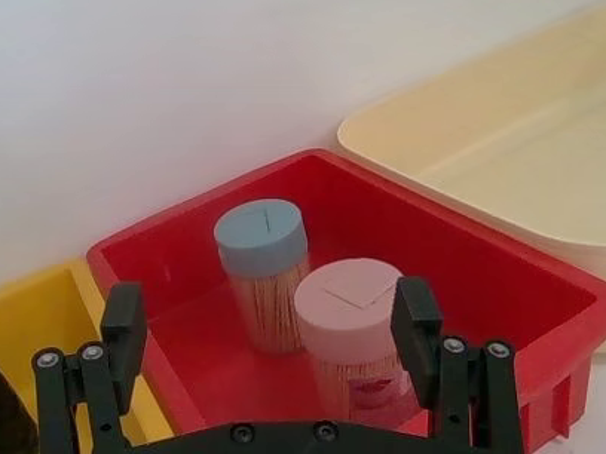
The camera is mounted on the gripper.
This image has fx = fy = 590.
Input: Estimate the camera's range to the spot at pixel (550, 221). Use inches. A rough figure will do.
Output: 16 in
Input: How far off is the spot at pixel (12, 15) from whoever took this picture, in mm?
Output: 317 mm
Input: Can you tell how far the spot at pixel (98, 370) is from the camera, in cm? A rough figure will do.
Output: 14 cm
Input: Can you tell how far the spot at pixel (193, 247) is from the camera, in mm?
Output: 399 mm
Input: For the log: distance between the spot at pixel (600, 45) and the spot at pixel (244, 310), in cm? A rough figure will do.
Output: 42 cm
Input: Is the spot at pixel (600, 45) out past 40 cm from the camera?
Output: yep
